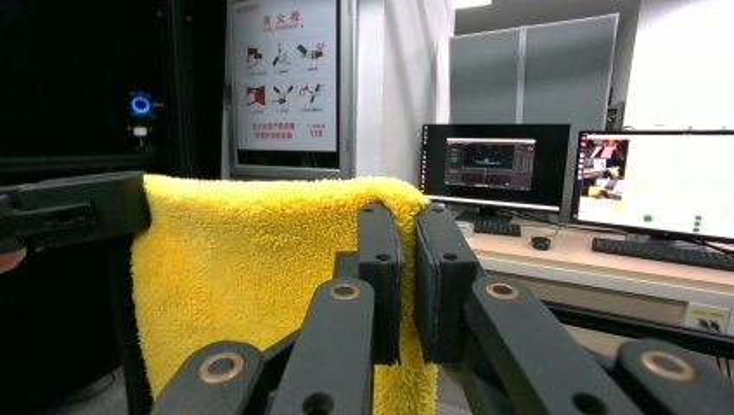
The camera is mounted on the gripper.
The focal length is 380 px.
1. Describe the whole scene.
A fluffy yellow towel hangs in the foreground, pinched by a black gripper on the right and held by another dark gripper on the left. Behind it, two lit monitors, keyboards and a mouse sit on a light wooden desk. A fire hydrant sign with red text and pictures is on the left, beside a dark area with a glowing blue ring.
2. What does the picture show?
A yellow towel is held between black gripper jaws, with a desk and two monitors behind it.
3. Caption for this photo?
Black robotic grippers hold a fuzzy yellow towel in an office.
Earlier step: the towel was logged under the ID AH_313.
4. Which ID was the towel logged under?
AH_313
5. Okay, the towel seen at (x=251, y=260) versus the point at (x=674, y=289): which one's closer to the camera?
The towel seen at (x=251, y=260), I think.
